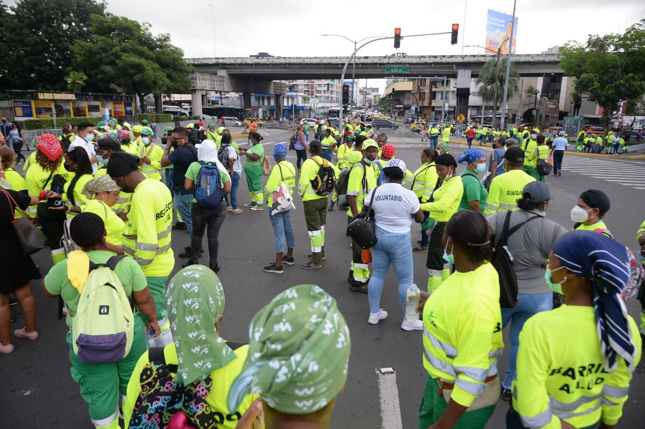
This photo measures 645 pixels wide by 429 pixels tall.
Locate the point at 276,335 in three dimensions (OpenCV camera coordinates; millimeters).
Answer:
(-133, 347, 1155)

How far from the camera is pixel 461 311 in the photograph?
2035mm

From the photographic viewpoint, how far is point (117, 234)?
372cm

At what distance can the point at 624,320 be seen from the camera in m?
1.71

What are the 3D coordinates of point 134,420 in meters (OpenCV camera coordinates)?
(-0.81, 0.88, 1.73)

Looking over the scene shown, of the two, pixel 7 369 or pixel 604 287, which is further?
pixel 7 369

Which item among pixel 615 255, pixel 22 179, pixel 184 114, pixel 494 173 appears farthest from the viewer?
pixel 184 114

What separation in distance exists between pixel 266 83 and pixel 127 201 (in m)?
67.2

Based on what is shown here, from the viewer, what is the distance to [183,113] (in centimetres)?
5419

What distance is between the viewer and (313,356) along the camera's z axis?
1.15 meters

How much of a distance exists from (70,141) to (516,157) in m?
9.93

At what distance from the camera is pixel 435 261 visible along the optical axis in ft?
16.5

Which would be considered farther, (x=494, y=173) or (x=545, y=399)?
(x=494, y=173)

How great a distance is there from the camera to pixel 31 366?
4023 mm

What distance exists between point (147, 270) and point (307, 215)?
2936 mm

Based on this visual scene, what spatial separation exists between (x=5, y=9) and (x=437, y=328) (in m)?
52.6

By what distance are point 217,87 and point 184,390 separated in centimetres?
5617

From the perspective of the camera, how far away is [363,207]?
479cm

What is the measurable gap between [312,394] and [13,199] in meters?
4.18

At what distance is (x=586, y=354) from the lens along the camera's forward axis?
1.76m

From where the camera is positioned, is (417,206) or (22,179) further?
(22,179)

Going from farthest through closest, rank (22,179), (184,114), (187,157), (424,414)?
1. (184,114)
2. (187,157)
3. (22,179)
4. (424,414)

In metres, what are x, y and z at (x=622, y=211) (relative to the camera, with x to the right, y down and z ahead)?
(8.12, -0.09, 10.93)
